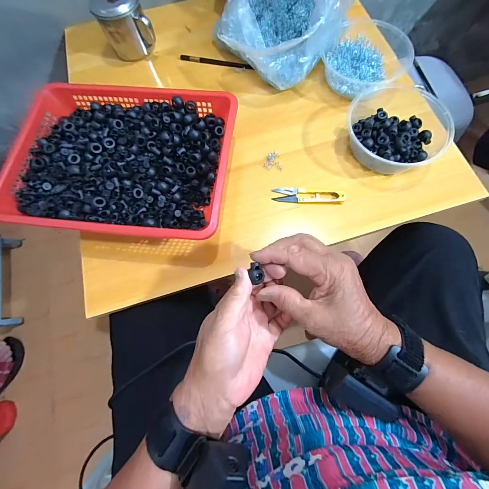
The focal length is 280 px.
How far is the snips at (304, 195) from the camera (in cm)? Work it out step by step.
Endpoints: (272, 192), (345, 198)
Real size ≈ 11.1 cm
Apparent size = sqrt((345 - 272)^2 + (198 - 192)^2) = 73 px
Depth = focal length * real size / apparent size = 280 * 11.1 / 73 = 42.6 cm
